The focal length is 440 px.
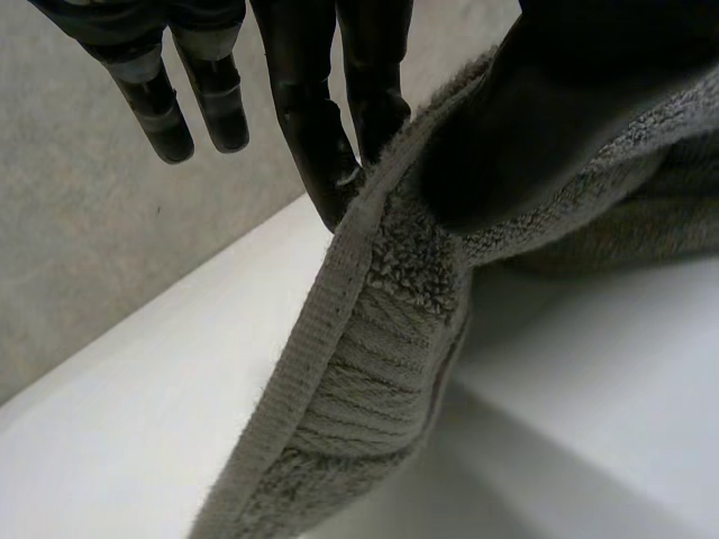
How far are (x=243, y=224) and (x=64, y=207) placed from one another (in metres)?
0.235

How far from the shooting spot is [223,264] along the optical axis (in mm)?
619

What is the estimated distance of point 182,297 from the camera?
1.895 ft

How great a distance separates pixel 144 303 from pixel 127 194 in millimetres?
158

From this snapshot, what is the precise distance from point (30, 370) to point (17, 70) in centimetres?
38.8

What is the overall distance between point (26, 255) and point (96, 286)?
89mm

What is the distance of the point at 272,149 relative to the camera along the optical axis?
68.1 centimetres

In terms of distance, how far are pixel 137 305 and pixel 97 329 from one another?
0.062m

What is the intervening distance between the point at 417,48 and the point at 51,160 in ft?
1.903

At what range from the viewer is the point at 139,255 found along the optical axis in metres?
0.630

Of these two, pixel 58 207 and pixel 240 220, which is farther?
pixel 240 220

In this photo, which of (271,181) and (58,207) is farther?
(271,181)

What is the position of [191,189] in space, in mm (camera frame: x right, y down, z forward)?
(-246, -123, 641)

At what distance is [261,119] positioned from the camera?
0.664 meters

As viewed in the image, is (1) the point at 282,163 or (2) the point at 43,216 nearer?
(2) the point at 43,216

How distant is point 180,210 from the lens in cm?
64.1

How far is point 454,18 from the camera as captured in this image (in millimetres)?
769

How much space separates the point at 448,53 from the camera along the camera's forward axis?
77.9 centimetres

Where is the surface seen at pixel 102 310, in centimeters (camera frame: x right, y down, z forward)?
(-36.7, 5.3, 62.3)

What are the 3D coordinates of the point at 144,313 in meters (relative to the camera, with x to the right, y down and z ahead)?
(-0.295, 0.055, 0.598)

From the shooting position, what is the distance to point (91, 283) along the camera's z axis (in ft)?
2.004
